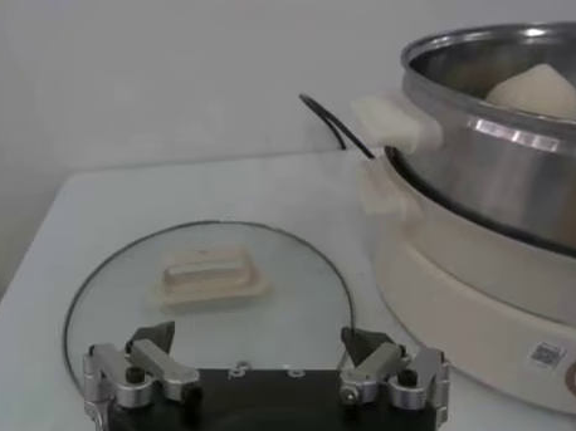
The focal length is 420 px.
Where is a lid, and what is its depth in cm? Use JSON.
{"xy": [230, 278], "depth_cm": 38.2}
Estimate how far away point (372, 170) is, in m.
0.35
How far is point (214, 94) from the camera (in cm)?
59.4
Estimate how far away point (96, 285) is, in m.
0.43
